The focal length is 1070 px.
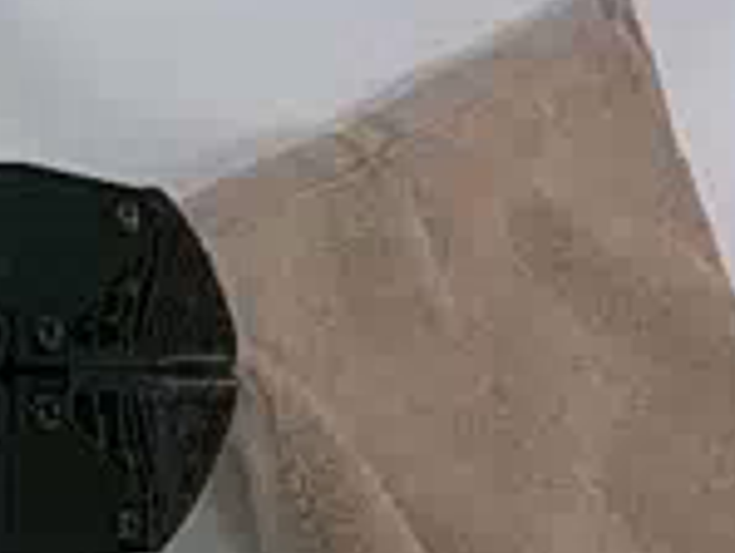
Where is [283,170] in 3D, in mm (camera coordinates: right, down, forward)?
(-22, -30, 324)

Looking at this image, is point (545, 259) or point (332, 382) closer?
point (332, 382)

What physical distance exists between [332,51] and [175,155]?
6.5 cm

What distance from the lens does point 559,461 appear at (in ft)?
1.124

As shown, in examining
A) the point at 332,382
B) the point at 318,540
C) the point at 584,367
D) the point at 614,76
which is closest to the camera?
the point at 318,540

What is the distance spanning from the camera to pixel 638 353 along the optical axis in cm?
37.2

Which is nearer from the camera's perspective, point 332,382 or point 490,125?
point 332,382

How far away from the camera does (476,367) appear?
1.118 ft

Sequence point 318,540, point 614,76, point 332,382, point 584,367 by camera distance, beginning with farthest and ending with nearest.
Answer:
point 614,76
point 584,367
point 332,382
point 318,540

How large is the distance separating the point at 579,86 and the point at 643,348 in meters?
0.102

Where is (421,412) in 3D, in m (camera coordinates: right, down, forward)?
(0.017, 0.041, 0.325)

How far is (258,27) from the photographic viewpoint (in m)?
0.326

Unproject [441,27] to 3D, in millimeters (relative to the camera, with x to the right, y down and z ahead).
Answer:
(26, -84, 371)

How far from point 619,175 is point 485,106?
0.226 ft

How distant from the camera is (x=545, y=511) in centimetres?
32.9

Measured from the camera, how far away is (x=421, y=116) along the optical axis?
0.357 meters

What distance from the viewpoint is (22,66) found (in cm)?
28.3

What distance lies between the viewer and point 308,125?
13.10 inches

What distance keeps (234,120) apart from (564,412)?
0.454 feet

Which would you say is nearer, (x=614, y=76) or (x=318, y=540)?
(x=318, y=540)

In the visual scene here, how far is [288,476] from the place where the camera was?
27.1 centimetres

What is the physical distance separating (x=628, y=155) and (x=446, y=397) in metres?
0.141

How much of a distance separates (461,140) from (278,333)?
97 millimetres
